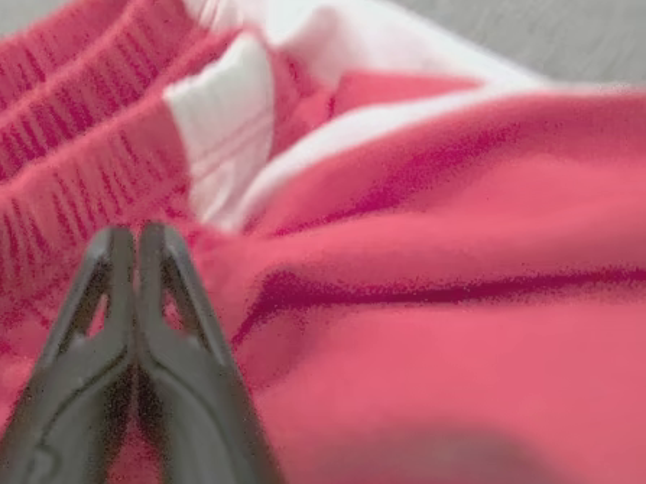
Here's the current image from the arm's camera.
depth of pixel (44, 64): 12.9 centimeters.
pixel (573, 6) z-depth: 18.5 centimeters.
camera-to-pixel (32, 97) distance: 12.0 centimeters.
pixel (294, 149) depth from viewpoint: 12.6 centimeters.
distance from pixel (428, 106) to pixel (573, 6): 7.9 centimeters.
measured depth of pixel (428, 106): 12.6 centimeters.
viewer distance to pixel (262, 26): 13.8 centimeters.
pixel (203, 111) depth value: 11.9 centimeters.
